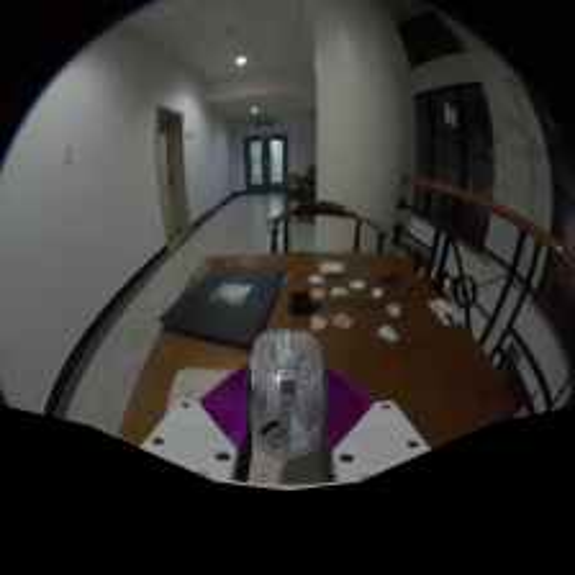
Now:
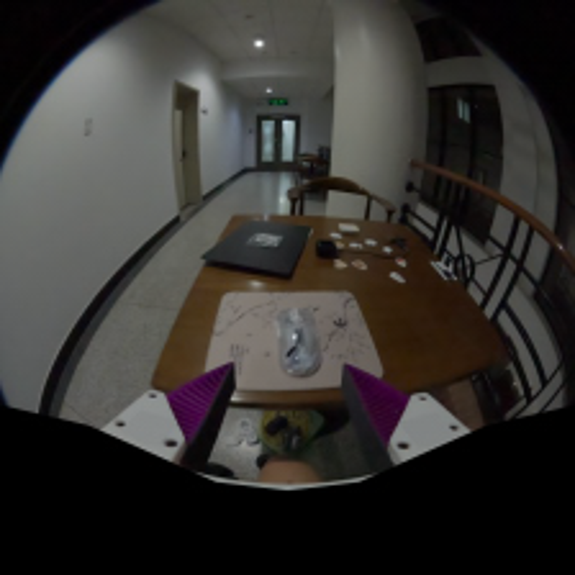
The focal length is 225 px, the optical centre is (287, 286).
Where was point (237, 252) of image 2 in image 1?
[197, 313]
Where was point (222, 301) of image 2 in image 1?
[175, 381]
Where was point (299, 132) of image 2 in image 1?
[287, 152]
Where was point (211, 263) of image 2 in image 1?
[168, 327]
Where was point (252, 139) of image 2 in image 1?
[241, 162]
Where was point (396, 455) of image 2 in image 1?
on the gripper
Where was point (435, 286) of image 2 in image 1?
[434, 337]
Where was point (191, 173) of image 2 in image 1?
[178, 200]
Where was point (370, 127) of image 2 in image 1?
[356, 142]
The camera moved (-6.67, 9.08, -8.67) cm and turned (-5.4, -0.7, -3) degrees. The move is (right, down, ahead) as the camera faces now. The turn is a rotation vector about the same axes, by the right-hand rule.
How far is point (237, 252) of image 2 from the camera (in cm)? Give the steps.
Match in image 1: (197, 313)
Lens distortion: too large to triangulate
Estimated depth ≈ 55.5 cm
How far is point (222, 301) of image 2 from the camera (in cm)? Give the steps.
Match in image 1: (175, 381)
Lens distortion: too large to triangulate
Estimated depth ≈ 42.0 cm
